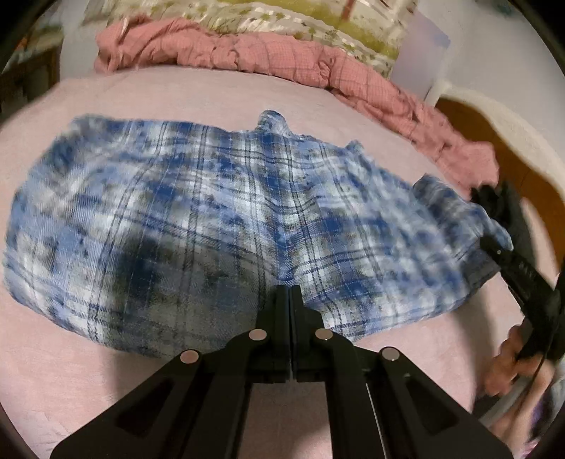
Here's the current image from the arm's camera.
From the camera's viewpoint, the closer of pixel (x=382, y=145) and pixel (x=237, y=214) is pixel (x=237, y=214).
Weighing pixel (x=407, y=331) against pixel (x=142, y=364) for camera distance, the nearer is pixel (x=142, y=364).
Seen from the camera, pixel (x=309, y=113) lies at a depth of 0.41 m.
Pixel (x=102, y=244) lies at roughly 0.08 m from the camera.
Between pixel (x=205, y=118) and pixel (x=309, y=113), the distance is 0.24 m.
